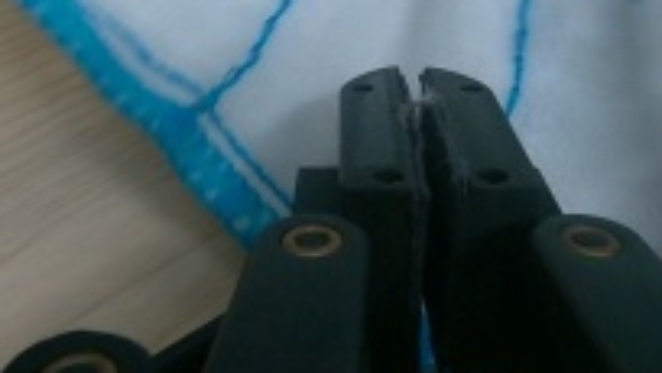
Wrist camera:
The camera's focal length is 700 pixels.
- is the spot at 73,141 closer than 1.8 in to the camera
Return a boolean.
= False
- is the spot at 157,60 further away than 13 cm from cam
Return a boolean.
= False
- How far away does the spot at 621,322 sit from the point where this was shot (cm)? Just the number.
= 6.1
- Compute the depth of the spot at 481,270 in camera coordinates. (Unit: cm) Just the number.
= 7.8
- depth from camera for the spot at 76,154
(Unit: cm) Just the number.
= 10.9
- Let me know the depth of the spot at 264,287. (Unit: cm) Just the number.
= 6.7
